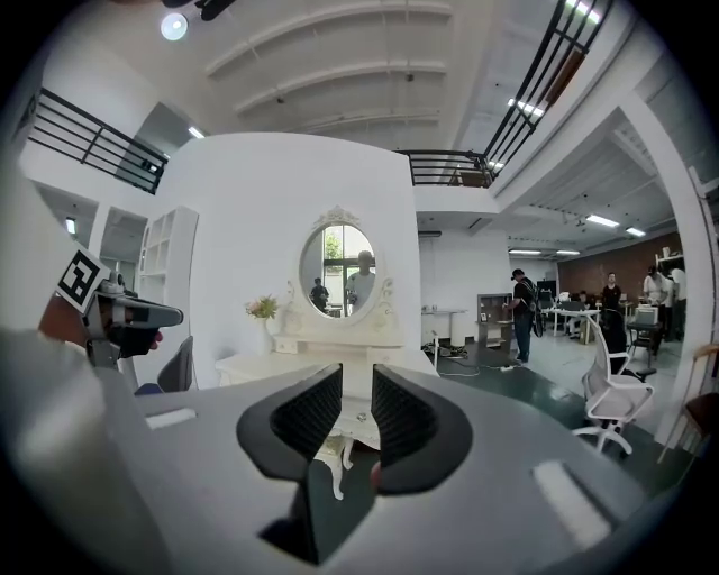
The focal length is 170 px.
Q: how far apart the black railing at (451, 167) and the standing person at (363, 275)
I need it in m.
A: Around 3.475 meters.
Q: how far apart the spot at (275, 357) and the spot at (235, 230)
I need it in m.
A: Around 1.173 meters.
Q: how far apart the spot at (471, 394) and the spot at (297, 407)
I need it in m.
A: Around 0.082 meters.
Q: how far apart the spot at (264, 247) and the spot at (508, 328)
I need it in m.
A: Around 5.174 meters.
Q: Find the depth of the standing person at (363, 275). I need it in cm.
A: Around 113.2 centimeters.
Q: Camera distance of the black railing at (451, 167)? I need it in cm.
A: Around 288.1 centimeters.
